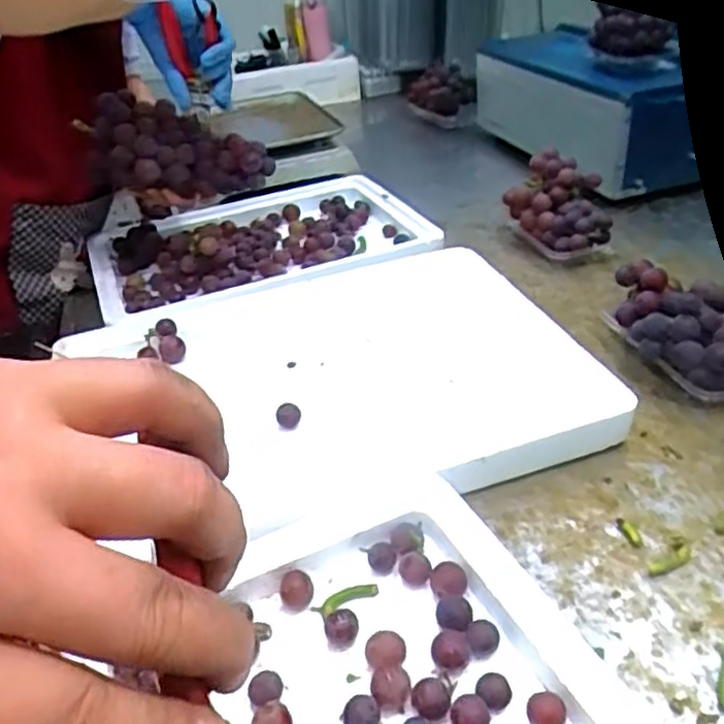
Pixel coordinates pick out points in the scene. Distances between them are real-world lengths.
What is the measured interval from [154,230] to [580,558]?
739 mm

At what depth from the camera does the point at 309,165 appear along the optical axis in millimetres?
1136

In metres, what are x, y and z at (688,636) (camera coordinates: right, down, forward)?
(0.225, 0.189, 0.482)

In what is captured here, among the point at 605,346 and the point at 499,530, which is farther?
the point at 605,346

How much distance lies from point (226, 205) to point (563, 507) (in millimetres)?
704

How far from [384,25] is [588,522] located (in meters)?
1.344

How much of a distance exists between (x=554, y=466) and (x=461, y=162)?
0.943 metres

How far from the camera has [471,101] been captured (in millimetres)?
1446

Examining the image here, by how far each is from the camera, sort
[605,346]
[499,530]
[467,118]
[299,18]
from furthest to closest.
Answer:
1. [299,18]
2. [467,118]
3. [605,346]
4. [499,530]

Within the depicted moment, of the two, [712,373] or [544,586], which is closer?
[544,586]

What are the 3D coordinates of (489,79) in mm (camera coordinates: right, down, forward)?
(244, -540, 1337)

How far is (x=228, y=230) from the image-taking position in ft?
3.358

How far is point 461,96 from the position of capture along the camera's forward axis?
1.430m

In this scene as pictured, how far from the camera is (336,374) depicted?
2.420 ft

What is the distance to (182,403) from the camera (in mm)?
166

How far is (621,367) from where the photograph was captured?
0.727 metres

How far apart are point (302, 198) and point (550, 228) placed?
1.325ft

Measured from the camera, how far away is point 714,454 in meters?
0.620

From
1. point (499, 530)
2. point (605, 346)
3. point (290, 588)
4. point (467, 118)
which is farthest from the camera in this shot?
point (467, 118)

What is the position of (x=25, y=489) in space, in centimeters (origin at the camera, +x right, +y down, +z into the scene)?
(-6.5, 2.4, 13.4)

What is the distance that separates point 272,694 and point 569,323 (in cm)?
53.6

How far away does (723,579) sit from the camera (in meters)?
0.516

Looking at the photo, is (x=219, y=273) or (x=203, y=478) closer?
(x=203, y=478)
